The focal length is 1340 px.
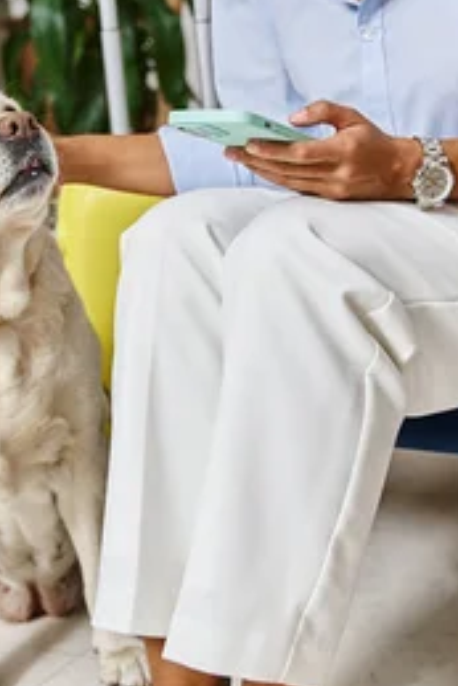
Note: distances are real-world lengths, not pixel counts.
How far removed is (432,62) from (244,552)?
602 mm

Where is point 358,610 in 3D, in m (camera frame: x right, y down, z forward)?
(0.19, 0.38, 2.00)

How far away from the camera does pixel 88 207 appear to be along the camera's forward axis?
2126mm

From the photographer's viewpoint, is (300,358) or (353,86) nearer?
(300,358)

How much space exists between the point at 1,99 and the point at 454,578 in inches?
38.6

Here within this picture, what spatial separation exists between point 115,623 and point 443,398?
409mm

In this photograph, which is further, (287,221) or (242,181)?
(242,181)

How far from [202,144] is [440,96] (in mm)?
334

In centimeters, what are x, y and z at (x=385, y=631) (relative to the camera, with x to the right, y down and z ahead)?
(22, 40, 192)

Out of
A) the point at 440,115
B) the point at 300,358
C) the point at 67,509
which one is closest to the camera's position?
the point at 300,358

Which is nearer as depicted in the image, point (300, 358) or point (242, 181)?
point (300, 358)

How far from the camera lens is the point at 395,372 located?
4.35ft

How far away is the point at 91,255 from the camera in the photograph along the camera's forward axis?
215 cm

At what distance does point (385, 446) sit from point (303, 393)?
0.37 feet

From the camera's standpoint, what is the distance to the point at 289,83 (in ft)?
5.73

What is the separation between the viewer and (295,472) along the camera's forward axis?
1292 millimetres

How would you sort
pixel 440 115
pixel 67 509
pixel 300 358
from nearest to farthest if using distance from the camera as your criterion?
1. pixel 300 358
2. pixel 440 115
3. pixel 67 509

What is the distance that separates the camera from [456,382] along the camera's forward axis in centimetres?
143

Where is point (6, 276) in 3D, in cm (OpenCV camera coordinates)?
(-28, -8, 169)

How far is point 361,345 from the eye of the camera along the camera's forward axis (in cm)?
130

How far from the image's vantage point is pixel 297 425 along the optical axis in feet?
4.23

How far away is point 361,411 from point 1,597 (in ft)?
3.21

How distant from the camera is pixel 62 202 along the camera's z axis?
2.20 m
